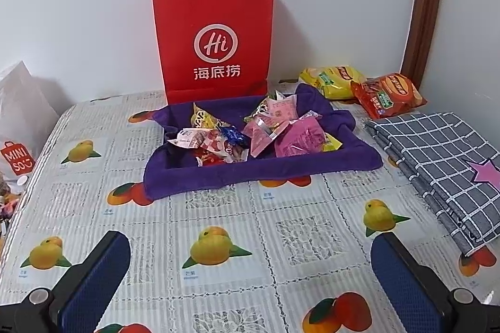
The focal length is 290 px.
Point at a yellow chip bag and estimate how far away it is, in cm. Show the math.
Location: (331, 81)
Edge pixels: (305, 83), (360, 83)
Apparent span = 360 - 305 = 55 px
Actual span ≈ 13.2 cm
Distance from the camera = focal length · actual span / apparent span = 290 · 13.2 / 55 = 69.6 cm
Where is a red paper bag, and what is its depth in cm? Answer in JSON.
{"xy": [215, 39], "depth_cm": 53.3}
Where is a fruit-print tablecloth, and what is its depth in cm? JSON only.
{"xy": [227, 295], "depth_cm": 30.6}
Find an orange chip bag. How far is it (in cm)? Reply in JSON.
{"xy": [390, 94], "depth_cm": 61.6}
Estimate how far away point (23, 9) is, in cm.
47.8
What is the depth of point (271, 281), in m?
0.321
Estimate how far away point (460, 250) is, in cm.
33.4
